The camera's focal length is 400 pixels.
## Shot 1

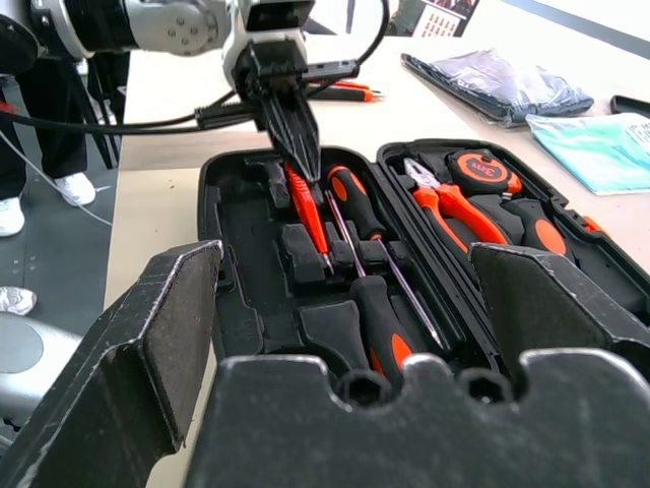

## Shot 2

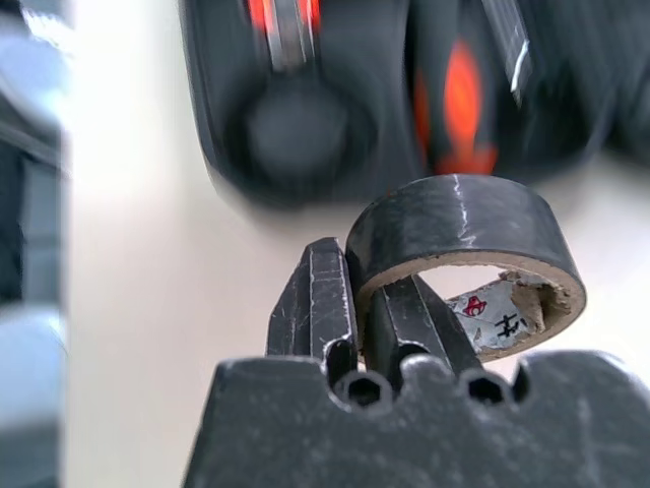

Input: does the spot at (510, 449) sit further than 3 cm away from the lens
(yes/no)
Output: Yes.
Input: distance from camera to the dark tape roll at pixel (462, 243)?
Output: Approx. 6.4 cm.
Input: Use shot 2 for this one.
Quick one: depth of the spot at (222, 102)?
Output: Approx. 14.5 cm.
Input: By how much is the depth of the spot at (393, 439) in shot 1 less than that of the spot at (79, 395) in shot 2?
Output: 10.2 cm.
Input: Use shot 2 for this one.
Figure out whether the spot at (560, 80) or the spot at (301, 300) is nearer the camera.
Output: The spot at (301, 300).
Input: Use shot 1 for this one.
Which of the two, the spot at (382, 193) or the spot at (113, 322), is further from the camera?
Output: The spot at (382, 193).
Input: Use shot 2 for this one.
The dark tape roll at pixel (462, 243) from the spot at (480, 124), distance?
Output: Approx. 9.5 cm.
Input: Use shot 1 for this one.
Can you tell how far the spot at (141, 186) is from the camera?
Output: Approx. 32.8 cm.
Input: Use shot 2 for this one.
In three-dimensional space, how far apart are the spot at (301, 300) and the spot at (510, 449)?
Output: Approx. 3.9 cm.
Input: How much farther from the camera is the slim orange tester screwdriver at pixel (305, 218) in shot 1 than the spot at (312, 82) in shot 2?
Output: 12.8 cm.
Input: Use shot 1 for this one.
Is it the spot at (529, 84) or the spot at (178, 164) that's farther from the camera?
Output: The spot at (529, 84).
